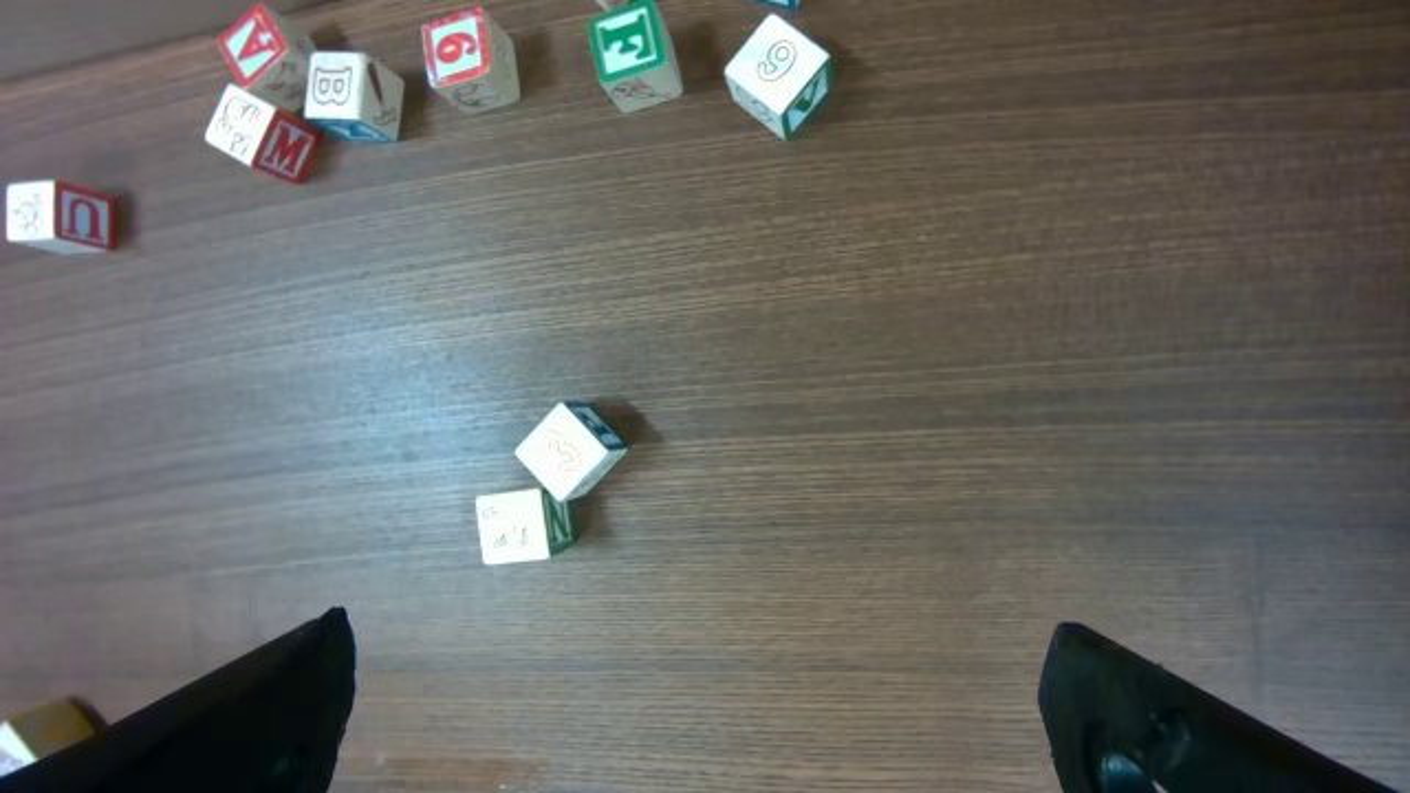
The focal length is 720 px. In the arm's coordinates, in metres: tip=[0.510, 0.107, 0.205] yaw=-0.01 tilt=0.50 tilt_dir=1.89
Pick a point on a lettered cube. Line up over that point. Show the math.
Lettered cube: pixel (60, 216)
Going straight down, the gripper lands at: (787, 498)
Offset right in the picture: about -0.359 m
Offset up in the picture: about 0.133 m
Picture right, in the arm's axes = (cos(yaw), sin(yaw)) = (cos(-0.01), sin(-0.01)) = (1.000, -0.010)
Picture up, in the arm's axes = (-sin(yaw), cos(yaw)) = (0.010, 1.000)
Move = offset right * picture right + offset up * picture up = -0.359 * (1.000, -0.010) + 0.133 * (0.010, 1.000) = (-0.358, 0.137) m
Goal = tip + move = (0.510, 0.107) + (-0.358, 0.137) = (0.152, 0.244) m
Distance to move = sqrt((-0.358)^2 + 0.137^2) = 0.383 m
Lined up before moving (within 0.02 m)? 0.383 >= 0.02, so no
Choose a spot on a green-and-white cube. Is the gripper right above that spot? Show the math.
Green-and-white cube: pixel (628, 36)
Going straight down, the gripper lands at: (787, 498)
Offset right in the picture: about -0.063 m
Offset up in the picture: about 0.190 m
Picture right, in the arm's axes = (cos(yaw), sin(yaw)) = (cos(-0.01), sin(-0.01)) = (1.000, -0.010)
Picture up, in the arm's axes = (-sin(yaw), cos(yaw)) = (0.010, 1.000)
Move = offset right * picture right + offset up * picture up = -0.063 * (1.000, -0.010) + 0.190 * (0.010, 1.000) = (-0.061, 0.191) m
Goal = tip + move = (0.510, 0.107) + (-0.061, 0.191) = (0.449, 0.298) m
Distance to move = sqrt((-0.061)^2 + 0.191^2) = 0.201 m
Lined up (within 0.02 m)? 0.201 >= 0.02, so no
